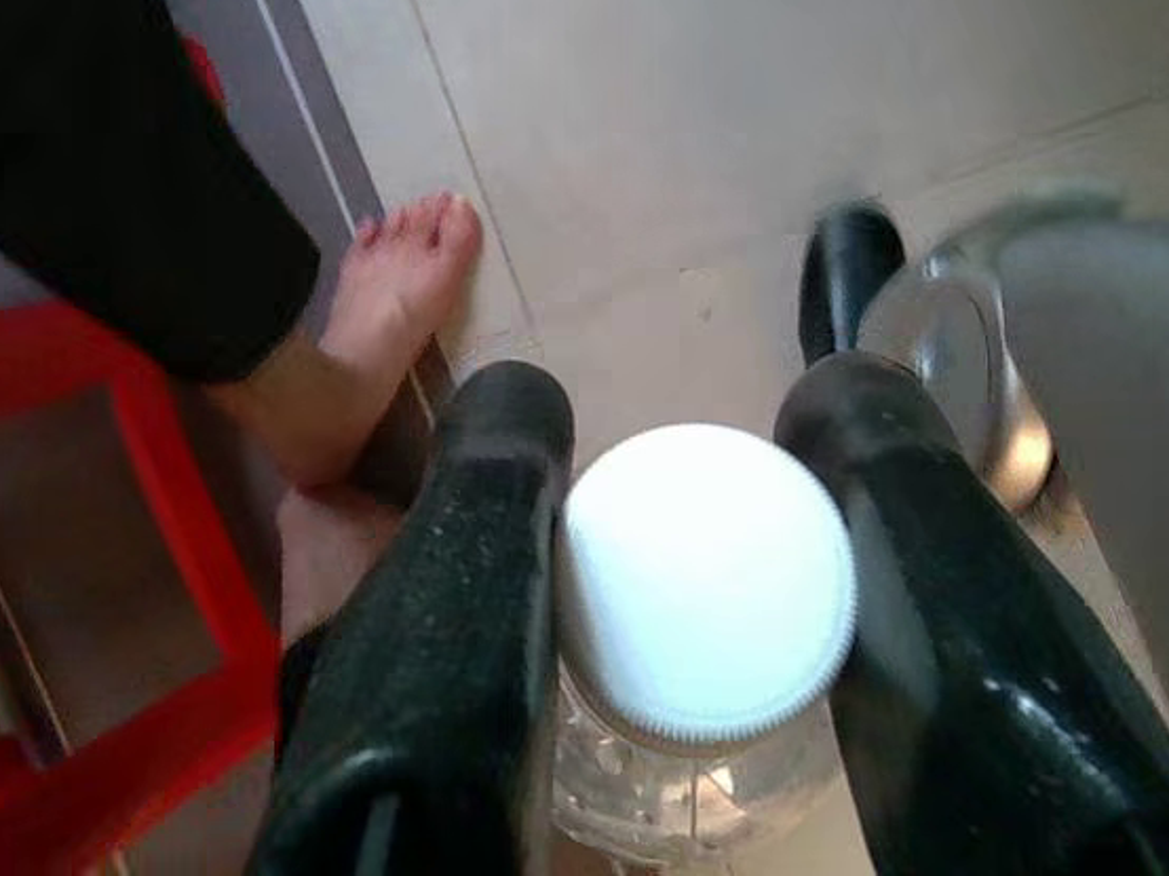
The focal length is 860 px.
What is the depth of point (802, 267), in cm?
63.4
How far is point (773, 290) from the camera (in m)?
0.637
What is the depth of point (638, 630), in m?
0.072
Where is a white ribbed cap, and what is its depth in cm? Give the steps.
Position in the image: (703, 564)
Opposite edges: (706, 425), (706, 741)
Apparent size = 741 - 425 = 316 px
Physical size ~ 2.8 cm
Depth = focal length * physical size / apparent size = 860 * 2.8 / 316 = 7.6 cm
